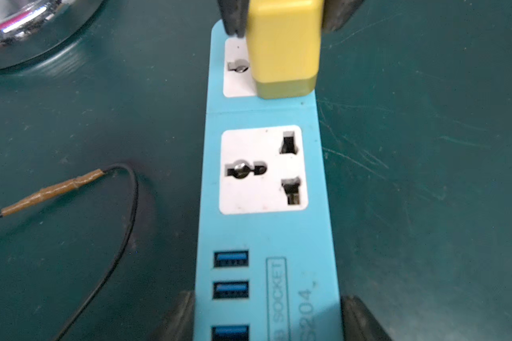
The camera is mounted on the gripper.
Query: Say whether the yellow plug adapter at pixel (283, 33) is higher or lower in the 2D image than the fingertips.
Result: Higher.
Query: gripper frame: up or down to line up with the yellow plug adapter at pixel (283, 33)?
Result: Up.
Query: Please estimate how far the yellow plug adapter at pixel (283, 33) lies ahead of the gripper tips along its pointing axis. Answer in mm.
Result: 28 mm.
